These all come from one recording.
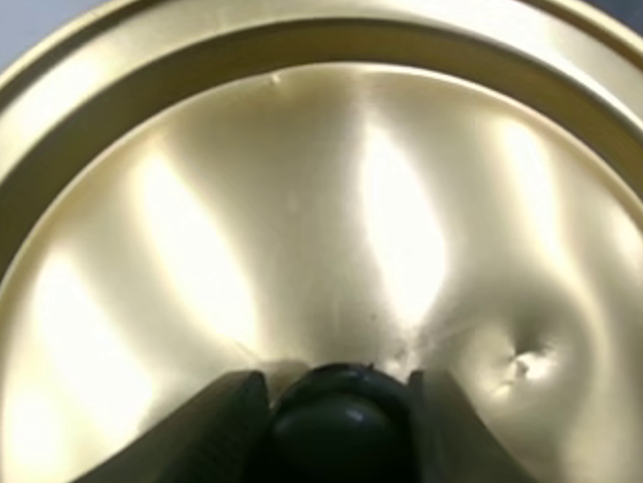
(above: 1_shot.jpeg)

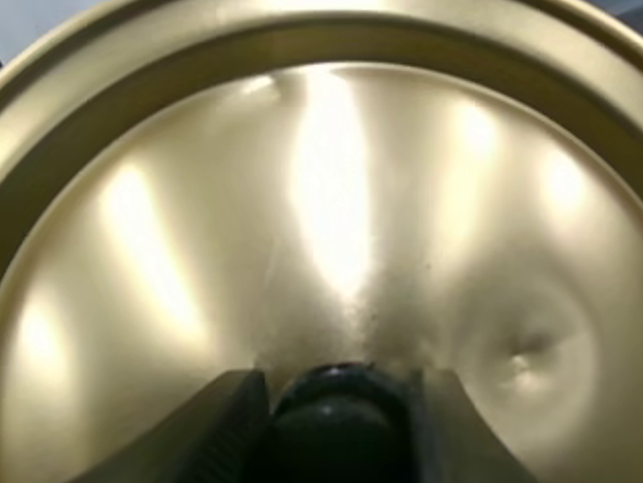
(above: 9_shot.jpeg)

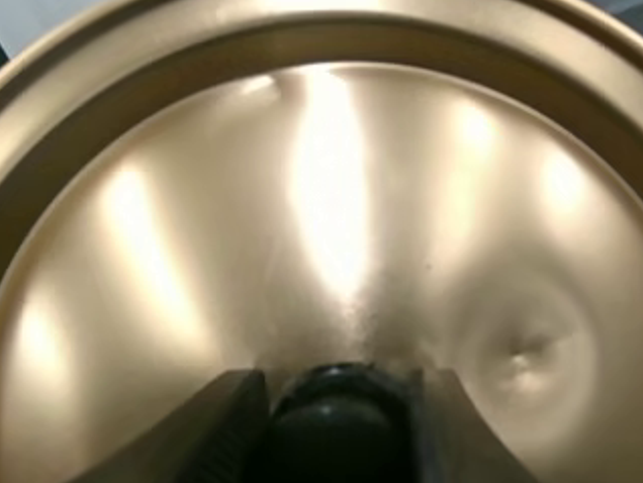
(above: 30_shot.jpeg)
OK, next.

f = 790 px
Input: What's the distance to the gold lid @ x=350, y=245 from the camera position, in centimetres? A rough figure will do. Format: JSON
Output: {"result_cm": 15}
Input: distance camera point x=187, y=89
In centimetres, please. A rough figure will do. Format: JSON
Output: {"result_cm": 15}
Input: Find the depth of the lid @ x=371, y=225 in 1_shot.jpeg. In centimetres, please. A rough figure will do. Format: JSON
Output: {"result_cm": 15}
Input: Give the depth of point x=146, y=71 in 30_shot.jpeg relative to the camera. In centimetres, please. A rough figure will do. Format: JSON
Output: {"result_cm": 15}
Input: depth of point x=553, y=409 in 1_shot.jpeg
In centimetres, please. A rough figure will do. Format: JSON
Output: {"result_cm": 14}
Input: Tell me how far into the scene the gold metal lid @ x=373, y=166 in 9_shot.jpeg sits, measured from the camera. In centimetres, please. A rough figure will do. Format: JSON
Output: {"result_cm": 15}
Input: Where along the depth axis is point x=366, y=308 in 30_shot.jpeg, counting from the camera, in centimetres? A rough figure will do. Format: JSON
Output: {"result_cm": 15}
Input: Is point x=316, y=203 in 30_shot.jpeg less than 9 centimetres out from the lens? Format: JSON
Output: {"result": false}
